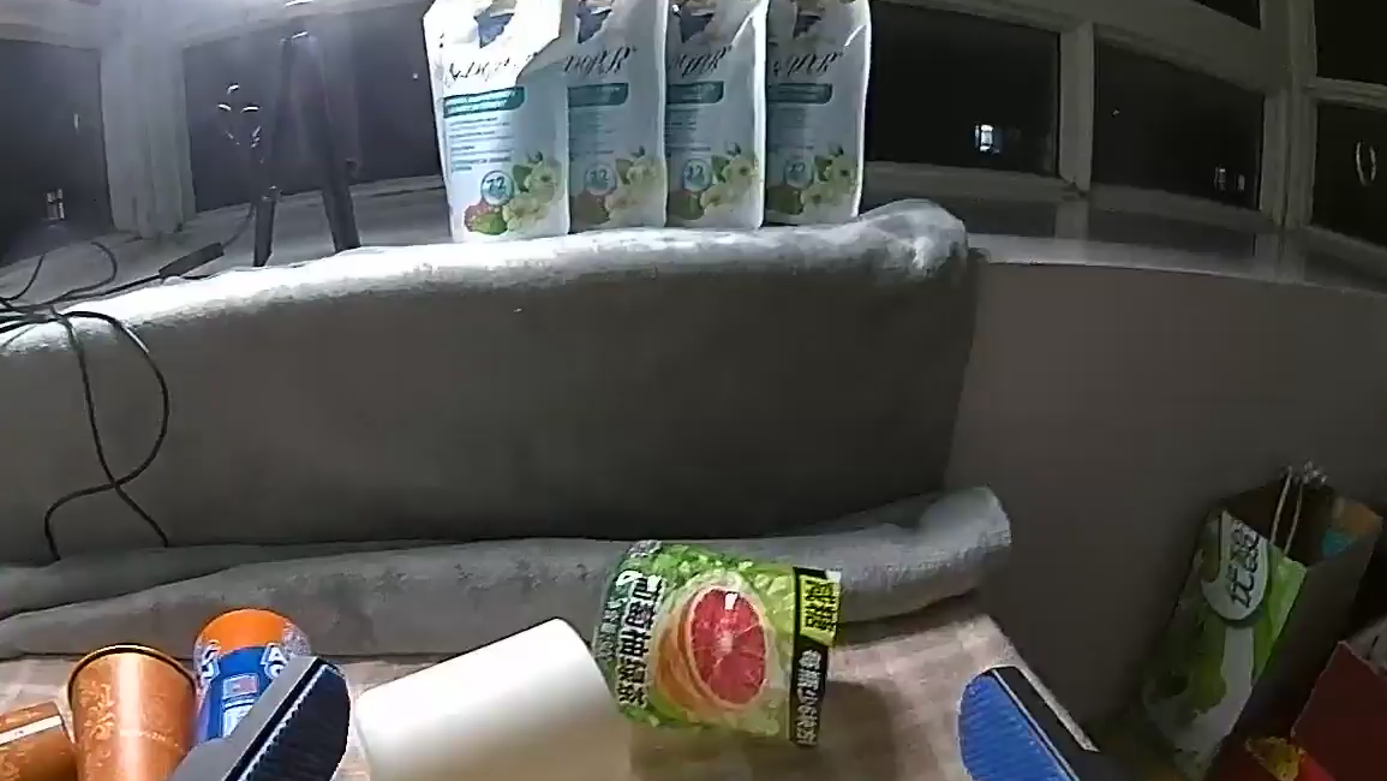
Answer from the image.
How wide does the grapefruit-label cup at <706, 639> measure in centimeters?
9.1 cm
